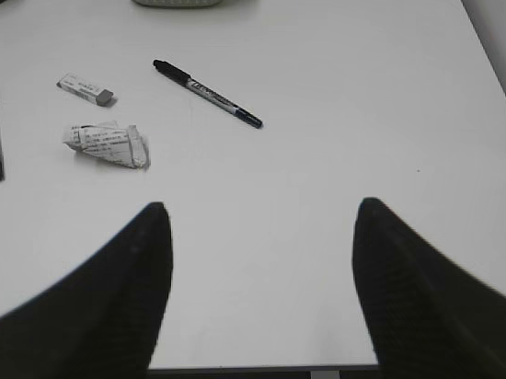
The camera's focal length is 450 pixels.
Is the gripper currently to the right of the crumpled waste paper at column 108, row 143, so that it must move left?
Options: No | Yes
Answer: Yes
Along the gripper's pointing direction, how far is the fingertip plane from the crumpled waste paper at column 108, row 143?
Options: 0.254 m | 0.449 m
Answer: 0.254 m
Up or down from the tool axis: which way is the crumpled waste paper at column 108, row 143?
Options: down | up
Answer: down
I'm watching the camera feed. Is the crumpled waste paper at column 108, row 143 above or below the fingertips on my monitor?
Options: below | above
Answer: above
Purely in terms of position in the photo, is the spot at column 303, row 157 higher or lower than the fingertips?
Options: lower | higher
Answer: higher
